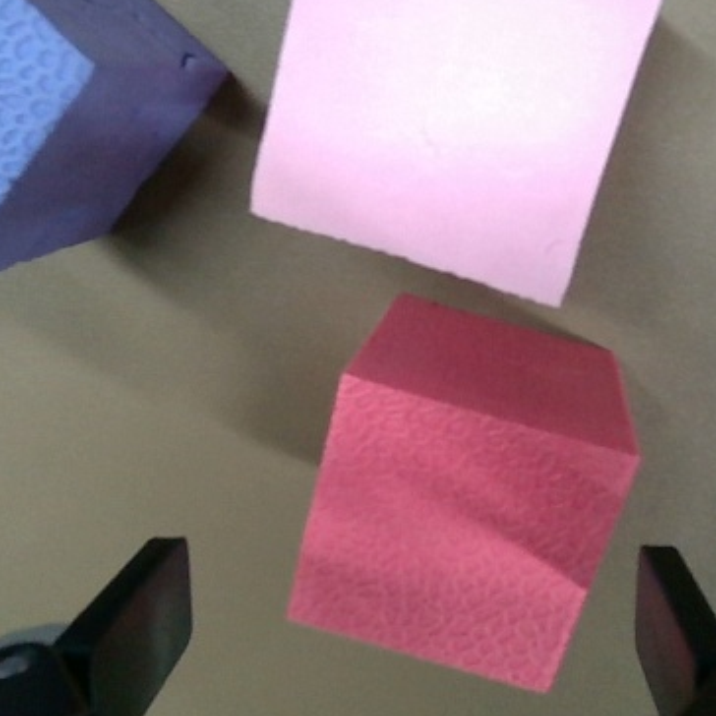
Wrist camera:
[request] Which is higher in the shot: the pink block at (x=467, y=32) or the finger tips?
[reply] The pink block at (x=467, y=32)
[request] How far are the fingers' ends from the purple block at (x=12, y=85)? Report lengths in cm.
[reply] 12.5cm
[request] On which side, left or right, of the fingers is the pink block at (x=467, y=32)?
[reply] Right
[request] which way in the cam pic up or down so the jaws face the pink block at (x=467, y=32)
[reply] Up
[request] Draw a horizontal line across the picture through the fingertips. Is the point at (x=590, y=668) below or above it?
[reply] Below
